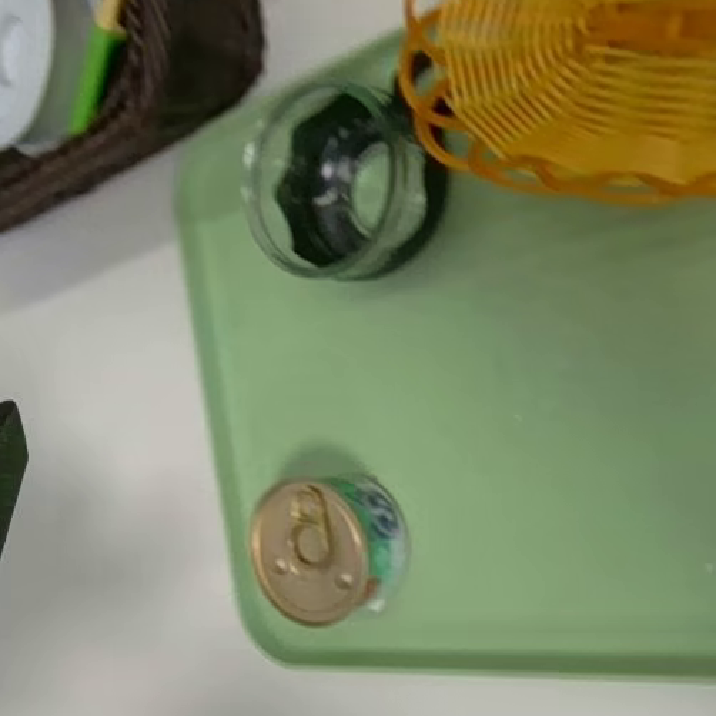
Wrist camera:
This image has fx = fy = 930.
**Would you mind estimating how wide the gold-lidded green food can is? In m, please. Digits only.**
0.072

